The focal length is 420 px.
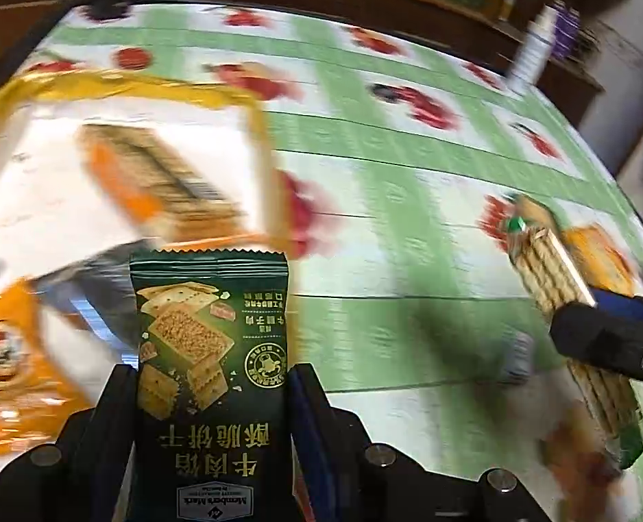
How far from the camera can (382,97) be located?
1.439ft

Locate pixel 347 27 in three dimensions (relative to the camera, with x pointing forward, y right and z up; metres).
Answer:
(0.578, 0.059, 0.351)

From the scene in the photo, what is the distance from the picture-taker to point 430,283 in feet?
0.908

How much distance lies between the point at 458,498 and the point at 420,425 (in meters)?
0.141

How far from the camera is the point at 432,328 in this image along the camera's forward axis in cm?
25.3

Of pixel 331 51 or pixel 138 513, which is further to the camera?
pixel 331 51

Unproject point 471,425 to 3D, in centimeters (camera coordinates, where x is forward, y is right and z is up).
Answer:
(21.8, 9.0, -9.0)

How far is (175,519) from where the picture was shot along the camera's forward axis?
9.6 centimetres

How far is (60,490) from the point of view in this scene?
2.37 inches

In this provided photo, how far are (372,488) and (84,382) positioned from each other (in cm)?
14.8

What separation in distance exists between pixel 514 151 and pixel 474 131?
0.060 m

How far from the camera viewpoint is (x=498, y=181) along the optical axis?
403 millimetres

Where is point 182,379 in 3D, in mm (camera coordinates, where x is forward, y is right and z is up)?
(111, -38, -34)

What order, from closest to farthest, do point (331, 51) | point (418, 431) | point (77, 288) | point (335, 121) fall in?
point (77, 288), point (418, 431), point (335, 121), point (331, 51)

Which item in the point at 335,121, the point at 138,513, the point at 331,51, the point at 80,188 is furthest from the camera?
the point at 331,51

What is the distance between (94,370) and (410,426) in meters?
0.160

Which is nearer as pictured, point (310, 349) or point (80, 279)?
point (80, 279)

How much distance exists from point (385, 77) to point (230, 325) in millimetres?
451

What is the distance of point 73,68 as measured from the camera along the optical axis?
329 millimetres

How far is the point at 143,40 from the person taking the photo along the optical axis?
400 mm

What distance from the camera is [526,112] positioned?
1.969 feet

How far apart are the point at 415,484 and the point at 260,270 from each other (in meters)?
0.083
